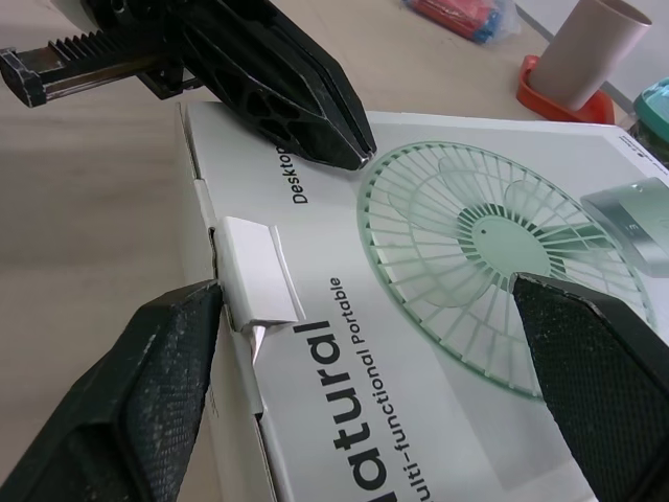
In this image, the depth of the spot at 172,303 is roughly 7.8 cm.
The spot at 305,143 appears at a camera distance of 13.5 cm.
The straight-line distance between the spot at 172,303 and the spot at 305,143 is 7.6 cm.
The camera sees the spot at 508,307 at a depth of 12.4 cm.
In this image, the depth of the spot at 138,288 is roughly 18.3 cm.
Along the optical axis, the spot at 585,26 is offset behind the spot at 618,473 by 33.0 cm.
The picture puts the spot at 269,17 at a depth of 13.3 cm.
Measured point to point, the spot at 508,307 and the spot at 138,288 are 15.2 cm apart.
